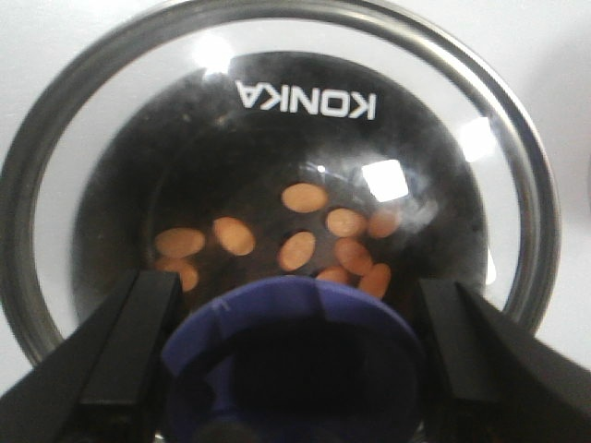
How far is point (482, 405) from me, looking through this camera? Maybe 7.8 cm.
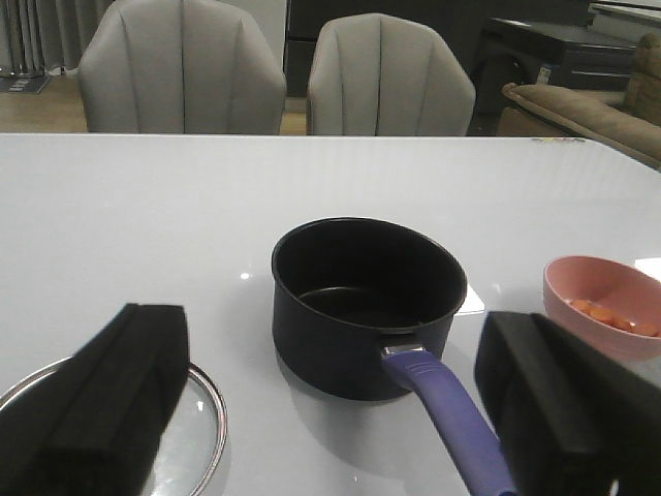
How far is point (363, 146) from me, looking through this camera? Maybe 95.2 cm.
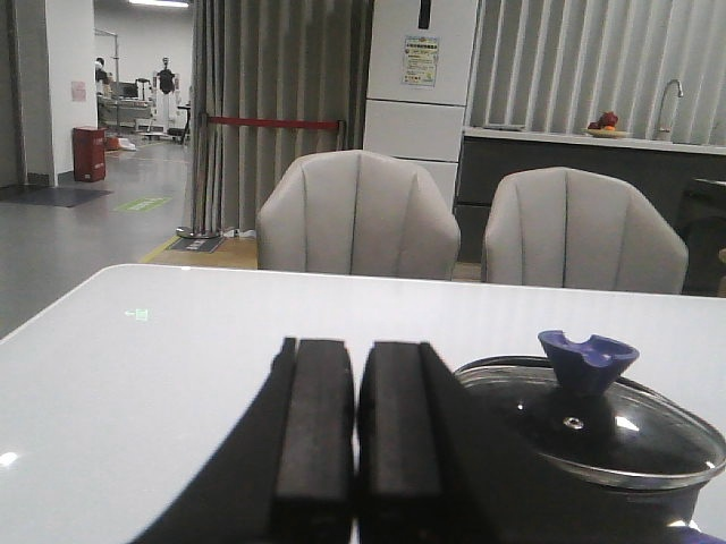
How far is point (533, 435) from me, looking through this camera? Maybe 32.9 cm.
